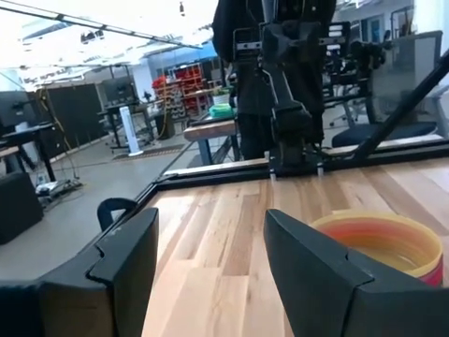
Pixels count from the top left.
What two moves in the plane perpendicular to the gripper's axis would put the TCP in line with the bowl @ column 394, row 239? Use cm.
right 21.6 centimeters and down 12.8 centimeters
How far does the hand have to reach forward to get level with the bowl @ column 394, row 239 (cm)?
19.0 centimeters
